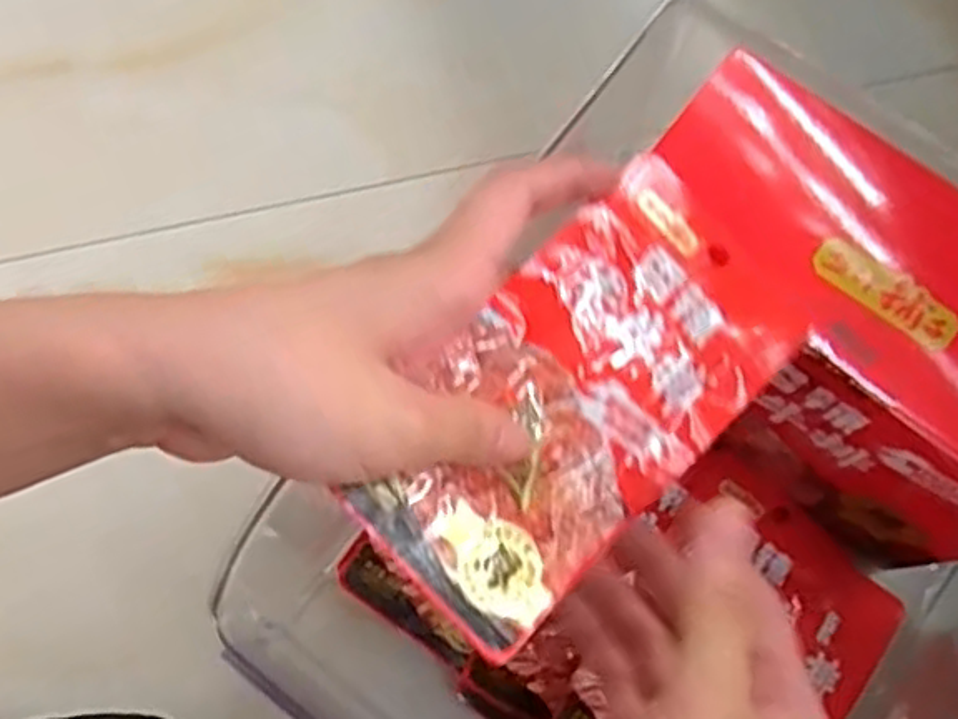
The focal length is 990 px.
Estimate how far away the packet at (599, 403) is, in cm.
29.7
